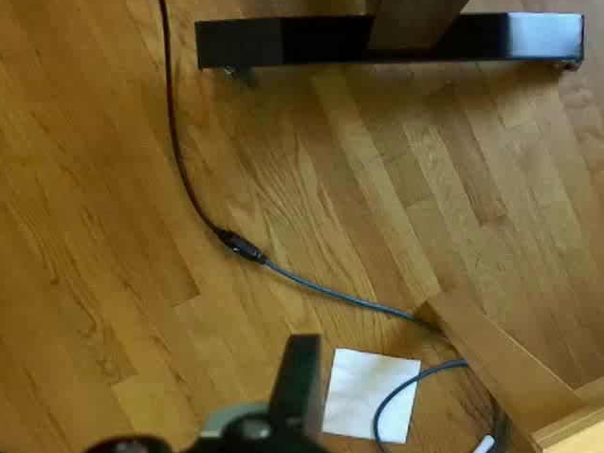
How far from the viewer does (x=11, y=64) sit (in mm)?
1309

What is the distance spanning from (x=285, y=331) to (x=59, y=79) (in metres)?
0.604

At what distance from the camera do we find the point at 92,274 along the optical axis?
52.42 inches

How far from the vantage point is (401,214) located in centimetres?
131.3

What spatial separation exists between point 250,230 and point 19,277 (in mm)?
429

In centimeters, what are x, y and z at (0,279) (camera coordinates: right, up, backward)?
(-54.7, -9.9, -134.0)

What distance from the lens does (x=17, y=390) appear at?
4.436 ft

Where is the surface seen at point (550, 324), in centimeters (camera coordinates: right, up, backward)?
(49.0, -19.3, -131.9)

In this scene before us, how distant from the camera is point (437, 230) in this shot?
1.314 m

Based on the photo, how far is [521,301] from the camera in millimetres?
1317

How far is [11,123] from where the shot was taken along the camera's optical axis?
1316mm

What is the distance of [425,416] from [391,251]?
1.089ft

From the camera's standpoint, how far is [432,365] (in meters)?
1.319

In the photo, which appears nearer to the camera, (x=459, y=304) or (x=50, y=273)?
(x=459, y=304)

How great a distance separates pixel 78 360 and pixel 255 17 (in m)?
0.705

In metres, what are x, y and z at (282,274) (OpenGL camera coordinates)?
(-0.036, -0.091, -1.317)

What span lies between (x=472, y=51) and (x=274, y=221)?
18.46 inches

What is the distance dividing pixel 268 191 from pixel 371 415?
0.470 m

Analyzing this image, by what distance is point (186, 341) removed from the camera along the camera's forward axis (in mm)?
1331
